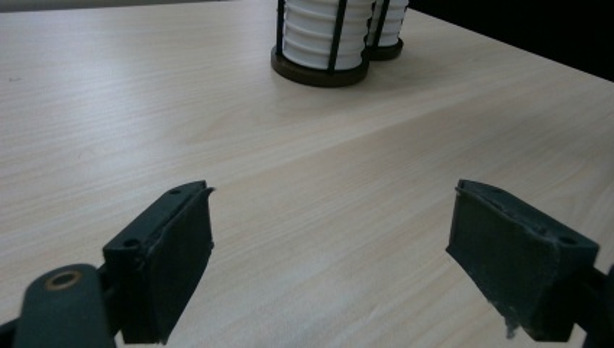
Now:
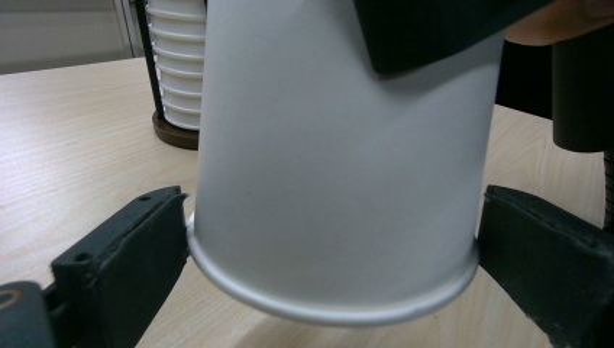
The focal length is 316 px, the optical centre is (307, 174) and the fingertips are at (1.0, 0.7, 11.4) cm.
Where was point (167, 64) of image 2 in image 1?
[295, 3]
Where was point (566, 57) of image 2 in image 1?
out of view
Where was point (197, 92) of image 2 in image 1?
[324, 33]
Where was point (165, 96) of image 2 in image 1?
[287, 33]
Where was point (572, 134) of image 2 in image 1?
out of view
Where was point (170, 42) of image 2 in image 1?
out of view
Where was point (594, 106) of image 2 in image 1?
out of view
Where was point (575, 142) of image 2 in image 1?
out of view
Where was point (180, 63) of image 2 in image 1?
[308, 2]
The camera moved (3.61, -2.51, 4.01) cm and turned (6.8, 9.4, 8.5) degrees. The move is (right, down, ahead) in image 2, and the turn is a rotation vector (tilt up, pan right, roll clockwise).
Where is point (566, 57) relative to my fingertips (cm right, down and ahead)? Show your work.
Same point in image 1: out of view, so can't triangulate
Depth by eye ≈ 11.9 cm
Right of the camera ≈ 9.9 cm
Down from the camera ≈ -4.5 cm
From the fingertips = (right, down, depth) - fingertips = (9.9, -4.5, 11.9) - (1.0, 0.7, 11.4) = (8.9, -5.2, 0.5) cm
Is that point where the fingertips would close? no
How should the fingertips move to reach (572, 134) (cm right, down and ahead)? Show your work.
Same point in image 1: out of view, so can't triangulate
Depth by eye ≈ 13.0 cm
Right of the camera ≈ 11.1 cm
Down from the camera ≈ -1.7 cm
From the fingertips = (right, down, depth) - fingertips = (11.1, -1.7, 13.0) - (1.0, 0.7, 11.4) = (10.1, -2.4, 1.6) cm
Is that point where the fingertips would close? no
